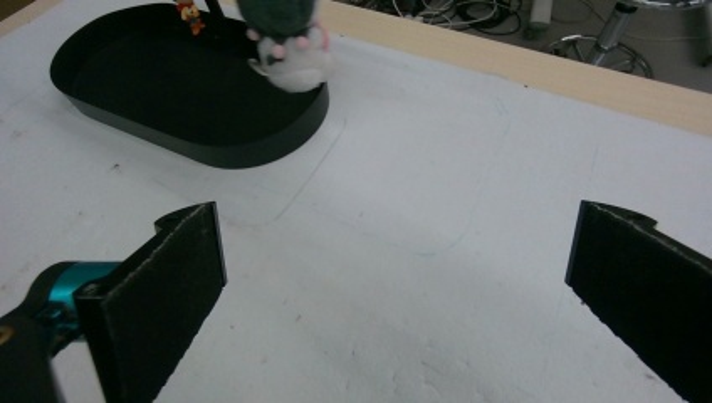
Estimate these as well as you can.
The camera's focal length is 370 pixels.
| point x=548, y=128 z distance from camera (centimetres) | 31.2 |
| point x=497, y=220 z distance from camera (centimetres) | 26.9 |
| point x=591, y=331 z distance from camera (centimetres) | 22.5 |
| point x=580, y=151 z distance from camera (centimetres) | 29.6 |
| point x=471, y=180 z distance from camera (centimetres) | 28.9 |
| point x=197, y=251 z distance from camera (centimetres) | 8.0 |
